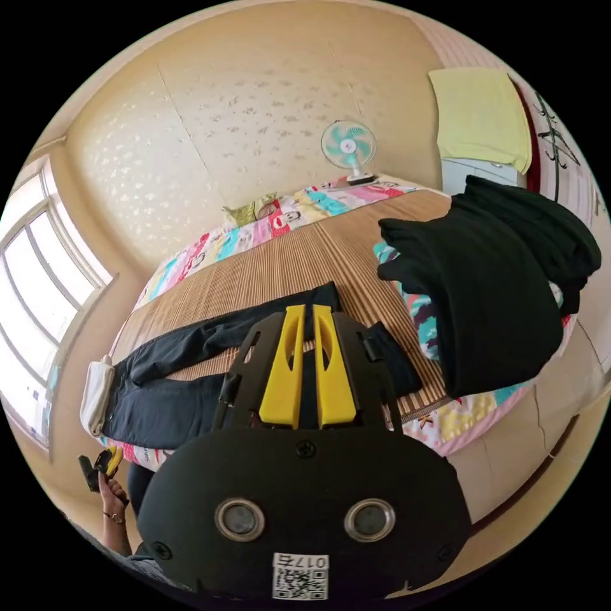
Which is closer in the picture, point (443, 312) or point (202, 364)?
point (443, 312)

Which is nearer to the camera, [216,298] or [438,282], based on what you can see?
[438,282]

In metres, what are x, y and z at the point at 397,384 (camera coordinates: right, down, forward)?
(0.154, 0.121, 0.258)

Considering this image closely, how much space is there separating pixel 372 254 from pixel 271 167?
51.51 inches

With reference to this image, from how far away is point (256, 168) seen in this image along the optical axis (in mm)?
1168

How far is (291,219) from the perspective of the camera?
0.962 m

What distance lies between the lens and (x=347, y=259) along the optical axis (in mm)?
539

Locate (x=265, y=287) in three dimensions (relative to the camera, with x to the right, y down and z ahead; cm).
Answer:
(-13.4, -8.0, 58.3)

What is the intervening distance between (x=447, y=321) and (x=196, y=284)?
0.971 metres

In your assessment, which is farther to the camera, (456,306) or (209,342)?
(209,342)

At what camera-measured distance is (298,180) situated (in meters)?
1.297

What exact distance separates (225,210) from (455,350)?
158.4cm

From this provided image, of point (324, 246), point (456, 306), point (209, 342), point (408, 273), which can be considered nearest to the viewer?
point (456, 306)

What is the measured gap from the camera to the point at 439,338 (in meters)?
0.213

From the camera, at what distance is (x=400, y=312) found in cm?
36.4

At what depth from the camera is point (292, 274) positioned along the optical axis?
581mm

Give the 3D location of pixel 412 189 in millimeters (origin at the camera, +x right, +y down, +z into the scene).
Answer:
(617, -696, 768)

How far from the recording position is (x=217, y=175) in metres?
1.137

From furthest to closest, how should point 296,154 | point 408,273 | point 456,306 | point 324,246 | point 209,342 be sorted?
1. point 296,154
2. point 324,246
3. point 209,342
4. point 408,273
5. point 456,306

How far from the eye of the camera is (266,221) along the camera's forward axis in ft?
3.695

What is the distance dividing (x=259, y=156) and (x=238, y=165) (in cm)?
18.2

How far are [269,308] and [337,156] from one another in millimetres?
1400

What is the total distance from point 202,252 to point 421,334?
53.45 inches
